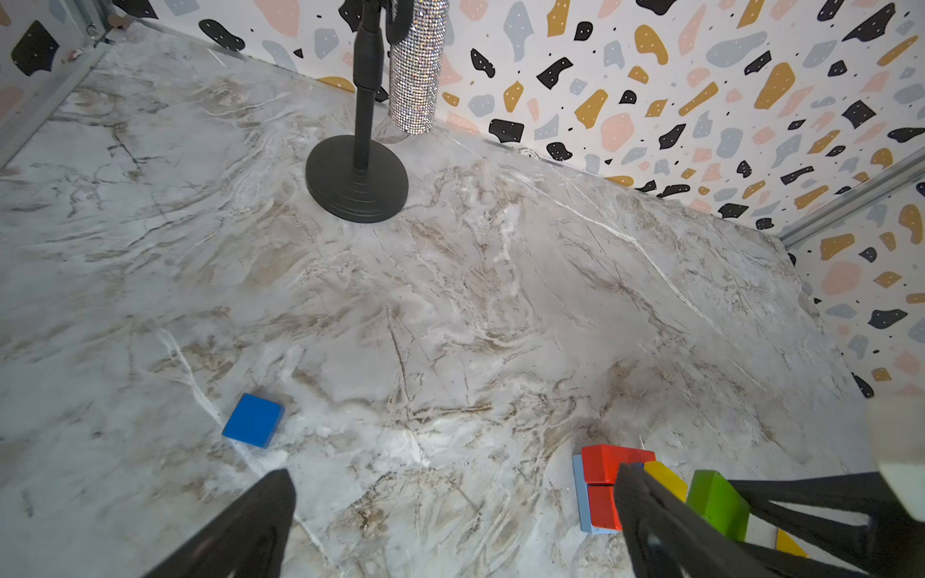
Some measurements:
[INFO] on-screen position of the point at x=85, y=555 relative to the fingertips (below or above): below
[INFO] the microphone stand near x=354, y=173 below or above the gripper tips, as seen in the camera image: above
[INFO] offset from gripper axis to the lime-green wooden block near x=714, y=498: 0.154 m right and 0.095 m down
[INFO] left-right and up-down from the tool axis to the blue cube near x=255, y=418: 0.148 m left and 0.092 m down
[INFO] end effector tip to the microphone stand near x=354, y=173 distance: 0.350 m
